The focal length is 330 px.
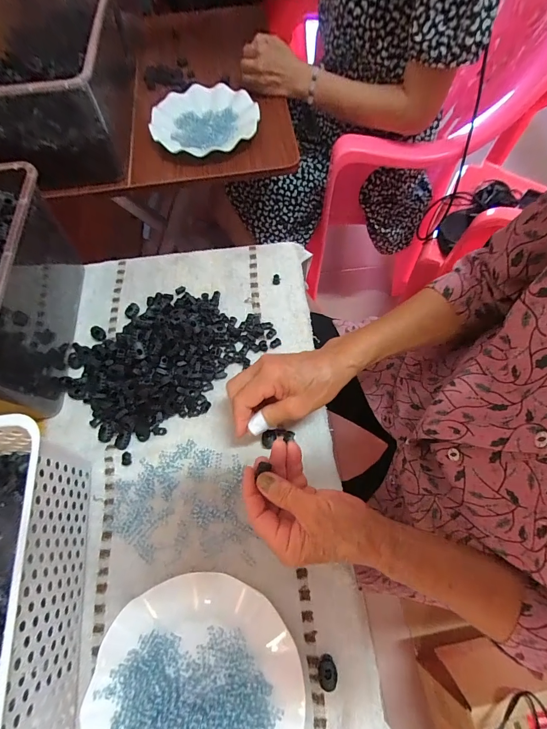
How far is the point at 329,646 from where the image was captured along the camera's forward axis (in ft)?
0.982

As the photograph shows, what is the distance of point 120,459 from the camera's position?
388 millimetres

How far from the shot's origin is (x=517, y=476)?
0.276 meters

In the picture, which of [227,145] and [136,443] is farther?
[227,145]

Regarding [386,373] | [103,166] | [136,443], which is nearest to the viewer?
[136,443]

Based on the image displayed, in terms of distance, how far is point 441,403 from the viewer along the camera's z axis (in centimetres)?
33.6

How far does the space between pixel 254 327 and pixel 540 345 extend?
310 millimetres

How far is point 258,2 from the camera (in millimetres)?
815

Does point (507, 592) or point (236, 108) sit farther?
point (236, 108)

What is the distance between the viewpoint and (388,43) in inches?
22.33

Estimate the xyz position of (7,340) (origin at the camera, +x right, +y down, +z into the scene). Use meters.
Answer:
(-0.343, -0.030, 0.444)

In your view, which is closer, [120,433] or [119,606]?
[119,606]

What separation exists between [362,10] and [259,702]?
35.18 inches

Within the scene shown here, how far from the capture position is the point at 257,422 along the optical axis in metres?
0.350

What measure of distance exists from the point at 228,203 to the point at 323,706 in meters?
0.837

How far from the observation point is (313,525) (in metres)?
0.274

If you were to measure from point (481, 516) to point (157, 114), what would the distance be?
2.494 ft

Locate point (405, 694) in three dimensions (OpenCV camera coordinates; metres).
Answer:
(0.269, 0.673, 0.640)

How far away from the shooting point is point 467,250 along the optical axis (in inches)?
24.09

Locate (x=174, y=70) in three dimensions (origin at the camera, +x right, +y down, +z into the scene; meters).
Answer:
(-0.191, -0.568, 0.686)

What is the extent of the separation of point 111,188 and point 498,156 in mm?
885

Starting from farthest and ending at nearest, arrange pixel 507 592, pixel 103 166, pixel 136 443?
pixel 103 166, pixel 136 443, pixel 507 592

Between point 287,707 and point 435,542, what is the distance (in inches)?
7.47
